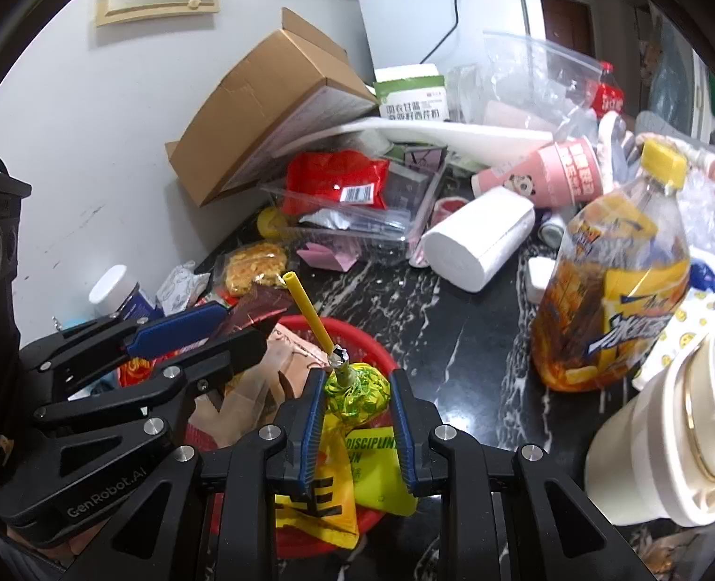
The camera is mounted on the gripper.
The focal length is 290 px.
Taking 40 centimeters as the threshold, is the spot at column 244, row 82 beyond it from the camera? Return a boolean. false
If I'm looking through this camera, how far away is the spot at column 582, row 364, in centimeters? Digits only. 14.9
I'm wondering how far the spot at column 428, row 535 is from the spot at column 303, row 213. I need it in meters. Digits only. 0.361
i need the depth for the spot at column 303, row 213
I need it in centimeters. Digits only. 35.5
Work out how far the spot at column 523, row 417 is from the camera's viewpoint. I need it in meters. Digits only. 0.186
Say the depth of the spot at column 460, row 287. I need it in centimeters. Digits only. 29.2
